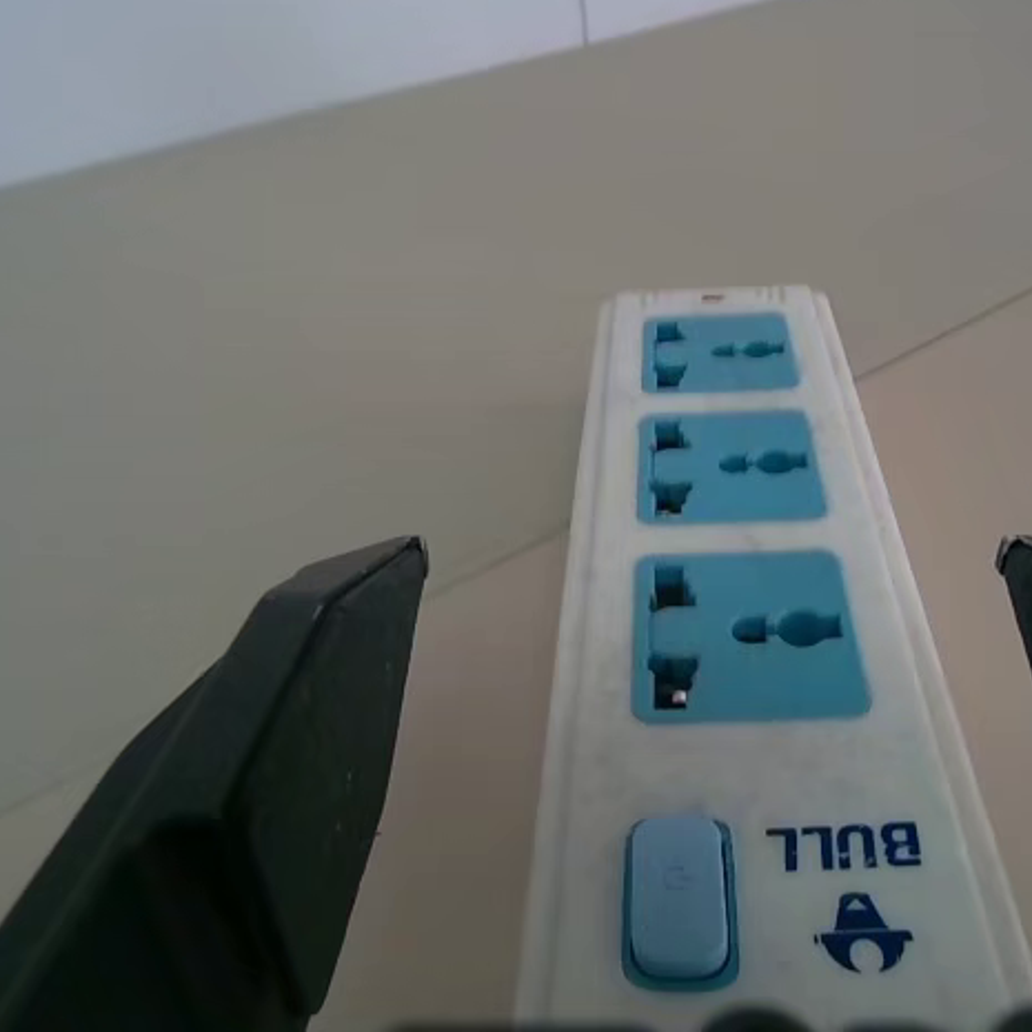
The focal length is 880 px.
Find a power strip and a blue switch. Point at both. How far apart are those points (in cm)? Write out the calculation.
Power strip: at (766, 833), depth ~ 10.1 cm
Blue switch: at (678, 948), depth ~ 8.9 cm
Difference in the image plane ~ 1.3 cm
Depth difference = 10.1 - 8.9 = 1.2 cm
Straight-line distance = sqrt(difference in the image plane**2 + depth difference**2) = sqrt(1.3**2 + 1.2**2) = 1.8 cm
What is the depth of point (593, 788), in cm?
10.7
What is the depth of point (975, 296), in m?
0.283
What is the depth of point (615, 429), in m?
0.165
